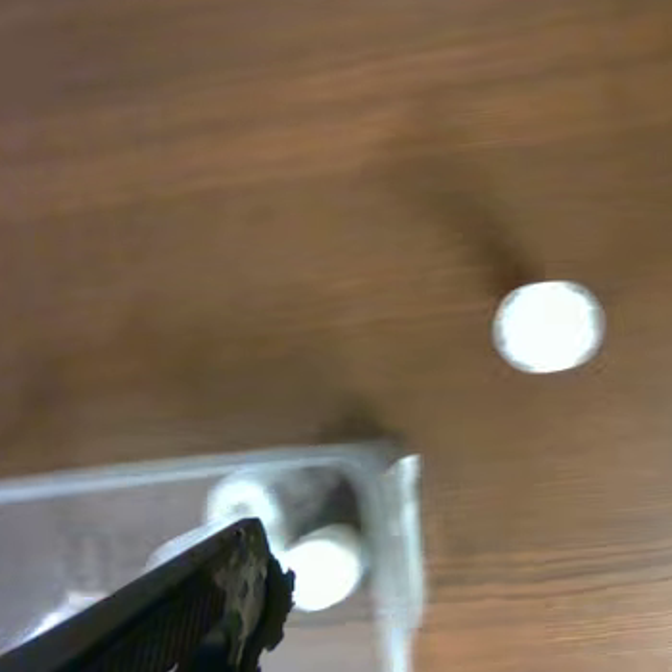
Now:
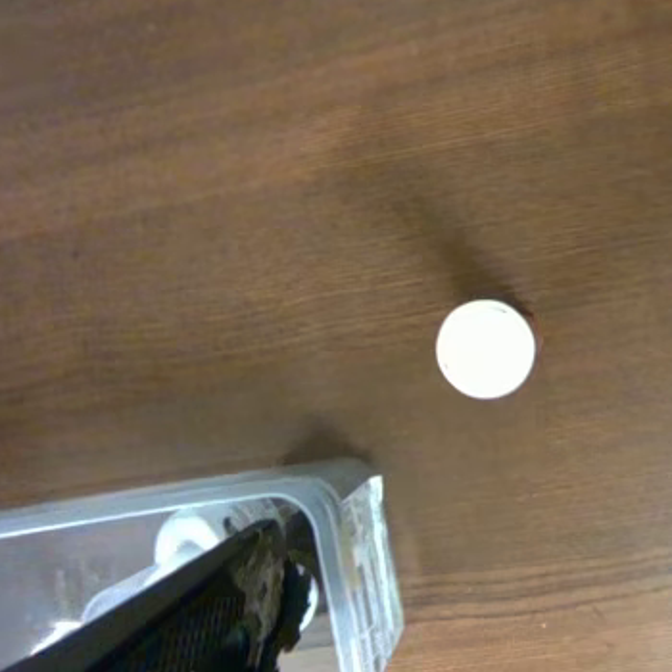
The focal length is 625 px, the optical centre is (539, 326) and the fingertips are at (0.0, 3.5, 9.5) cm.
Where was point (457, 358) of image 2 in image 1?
[519, 334]
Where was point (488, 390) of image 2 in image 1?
[549, 365]
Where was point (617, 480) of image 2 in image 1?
[640, 471]
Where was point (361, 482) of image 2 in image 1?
[396, 461]
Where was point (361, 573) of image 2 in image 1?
[399, 547]
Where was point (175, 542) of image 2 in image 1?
[229, 502]
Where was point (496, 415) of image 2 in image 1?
[527, 403]
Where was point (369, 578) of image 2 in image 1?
[403, 554]
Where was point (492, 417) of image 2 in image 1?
[523, 405]
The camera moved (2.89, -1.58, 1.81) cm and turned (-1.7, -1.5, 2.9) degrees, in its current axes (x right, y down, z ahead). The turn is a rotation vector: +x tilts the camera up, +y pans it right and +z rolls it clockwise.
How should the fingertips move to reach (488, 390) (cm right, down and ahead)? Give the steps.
Match in image 1: (549, 365)
Lens distortion: small
Without the rotation = (549, 365) rotated by (1.7, 1.5, -2.9) degrees = (567, 345)
Shift in x = 567 − 488 = 79 px
Pixels from centre = 567 − 539 = 28 px
Depth = (focal length × move right − pixels from centre × move ahead) ÷ shift = (625 × 2.89 − 28 × 1.81) ÷ 79 = (1806.25 − 50.68) ÷ 79 = 1755.57 ÷ 79 = 22.2 cm
Right of the camera = (x − centre x) × depth ÷ focal length = (488 − 539) × 22.2 ÷ 625 = -1.8 cm
Down from the camera = (y − centre y) × depth ÷ focal length = (390 − 326) × 22.2 ÷ 625 = 2.3 cm
From the fingertips = (right, down, depth) − fingertips = (-1.8, 2.3, 22.2) − (0.0, 3.5, 9.5) = (-1.8, -1.2, 12.7) cm
Would closing now pinch that exact spot? no
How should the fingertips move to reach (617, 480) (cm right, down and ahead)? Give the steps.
Match in image 1: (640, 471)
Lens distortion: small
Without the rotation = (640, 471) rotated by (1.7, 1.5, -2.9) degrees = (663, 447)
Shift in x = 663 − 617 = 46 px
Pixels from centre = 663 − 539 = 124 px
Depth = (focal length × move right − pixels from centre × move ahead) ÷ shift = (625 × 2.89 − 124 × 1.81) ÷ 46 = (1806.25 − 224.44) ÷ 46 = 1581.81 ÷ 46 = 34.4 cm
Right of the camera = (x − centre x) × depth ÷ focal length = (617 − 539) × 34.4 ÷ 625 = 4.3 cm
Down from the camera = (y − centre y) × depth ÷ focal length = (480 − 326) × 34.4 ÷ 625 = 8.5 cm
From the fingertips = (right, down, depth) − fingertips = (4.3, 8.5, 34.4) − (0.0, 3.5, 9.5) = (4.3, 5.0, 24.9) cm
Would closing now pinch that exact spot? no
